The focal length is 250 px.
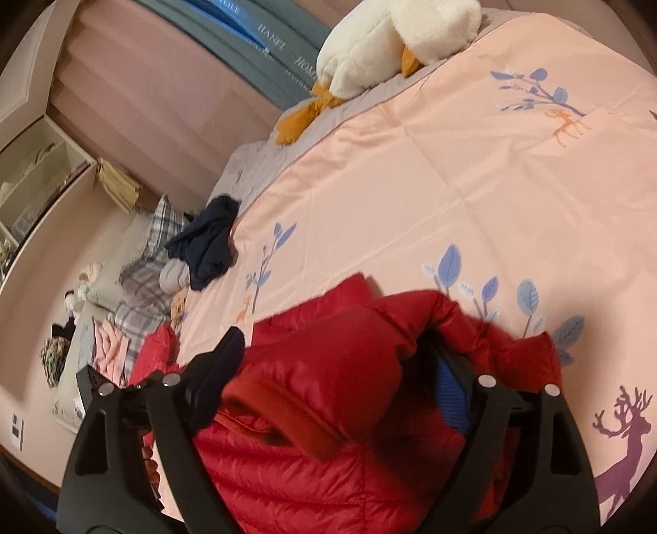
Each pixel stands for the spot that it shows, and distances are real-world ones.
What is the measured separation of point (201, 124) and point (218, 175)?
13.44 inches

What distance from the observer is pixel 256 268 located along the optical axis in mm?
548

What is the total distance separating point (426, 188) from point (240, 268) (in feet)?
1.627

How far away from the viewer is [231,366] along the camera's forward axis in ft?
0.314

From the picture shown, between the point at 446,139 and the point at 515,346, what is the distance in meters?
0.310

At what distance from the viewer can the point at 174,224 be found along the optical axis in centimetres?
119.7

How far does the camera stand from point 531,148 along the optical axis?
190 millimetres

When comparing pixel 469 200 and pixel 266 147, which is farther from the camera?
pixel 266 147

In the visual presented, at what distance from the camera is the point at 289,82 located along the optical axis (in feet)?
3.158

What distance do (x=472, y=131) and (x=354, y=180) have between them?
0.227 m

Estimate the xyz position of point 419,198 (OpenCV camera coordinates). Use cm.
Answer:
(11.1, -8.0, 29.4)

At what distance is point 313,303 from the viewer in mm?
263

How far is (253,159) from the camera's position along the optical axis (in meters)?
1.128

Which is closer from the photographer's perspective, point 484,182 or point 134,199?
point 484,182

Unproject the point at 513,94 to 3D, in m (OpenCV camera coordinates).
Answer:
(0.281, -0.257, 0.244)

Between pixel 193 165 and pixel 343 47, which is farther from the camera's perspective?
pixel 193 165

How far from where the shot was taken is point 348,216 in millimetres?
389
